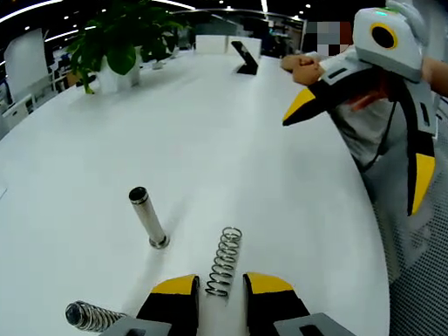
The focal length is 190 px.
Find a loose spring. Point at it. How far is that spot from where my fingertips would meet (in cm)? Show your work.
Where the fingertips would meet: pixel (223, 275), depth ~ 11.6 cm
Loose spring: pixel (225, 258), depth ~ 13.8 cm
Ahead = object depth - fingertip depth = 13.8 - 11.6 = 2.2 cm
Right of the fingertips ~ 0.2 cm
Down from the fingertips ~ -0.4 cm
Distance = sqrt(ahead**2 + right**2 + down**2) = sqrt(2.2**2 + 0.2**2 + (-0.4)**2) = 2.2 cm
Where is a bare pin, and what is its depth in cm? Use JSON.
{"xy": [145, 216], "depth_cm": 11.2}
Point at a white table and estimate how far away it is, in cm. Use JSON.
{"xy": [281, 151], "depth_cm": 23.9}
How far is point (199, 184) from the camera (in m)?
0.191
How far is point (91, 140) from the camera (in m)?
0.253
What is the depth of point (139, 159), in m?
0.217
